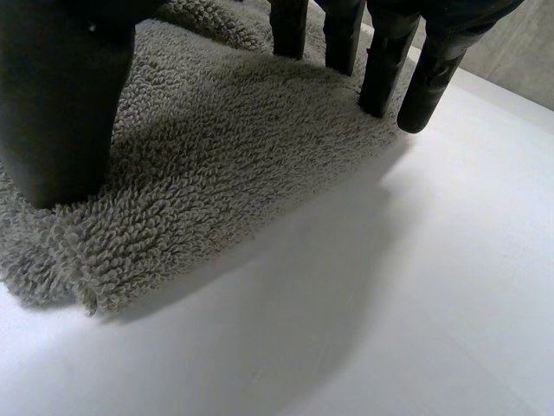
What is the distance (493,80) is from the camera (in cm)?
54.1

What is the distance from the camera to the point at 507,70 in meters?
0.526

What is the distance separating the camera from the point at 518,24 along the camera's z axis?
50.2 centimetres

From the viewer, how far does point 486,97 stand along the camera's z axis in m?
0.463

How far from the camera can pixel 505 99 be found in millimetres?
482

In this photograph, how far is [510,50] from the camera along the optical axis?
0.517 meters

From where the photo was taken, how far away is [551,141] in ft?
1.291
